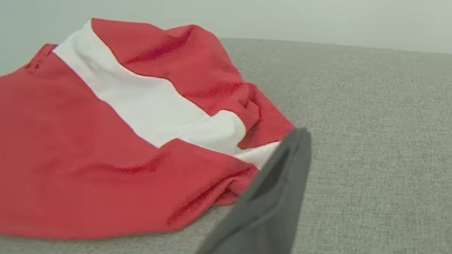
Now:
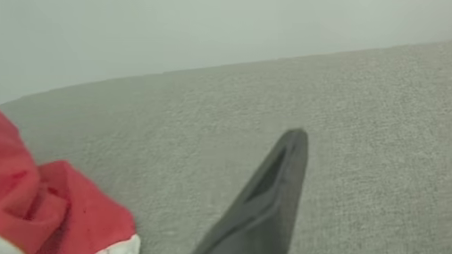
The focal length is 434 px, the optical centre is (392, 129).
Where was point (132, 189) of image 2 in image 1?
[291, 112]
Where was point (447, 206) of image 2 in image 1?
out of view
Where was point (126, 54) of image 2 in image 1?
[253, 21]
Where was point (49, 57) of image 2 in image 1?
[194, 12]
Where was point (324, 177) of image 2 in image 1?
[421, 130]
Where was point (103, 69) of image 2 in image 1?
[232, 29]
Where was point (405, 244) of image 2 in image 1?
out of view
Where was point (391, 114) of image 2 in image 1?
out of view
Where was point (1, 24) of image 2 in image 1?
out of view
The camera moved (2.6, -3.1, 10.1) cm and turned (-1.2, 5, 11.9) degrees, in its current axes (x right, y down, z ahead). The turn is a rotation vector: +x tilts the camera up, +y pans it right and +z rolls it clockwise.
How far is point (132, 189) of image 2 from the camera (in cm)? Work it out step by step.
Same point in image 1: (291, 112)
Lens distortion: small
With the camera's turn undone = (291, 112) rotated by (1.2, -5, -11.9) degrees = (248, 128)
Parallax in x = 248 − 132 = 116 px
Pixels from centre = 248 − 392 = -144 px
Depth = (focal length × move right − pixels from centre × move ahead) / parallax = (434 × 2.6 − (-144) × 10.1) / 116 = (1128.4 − (-1454.4)) / 116 = 2582.8 / 116 = 22.3 cm
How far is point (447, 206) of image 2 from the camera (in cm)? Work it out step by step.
Same point in image 1: out of view, so can't triangulate
Estimated depth ≈ 19.1 cm
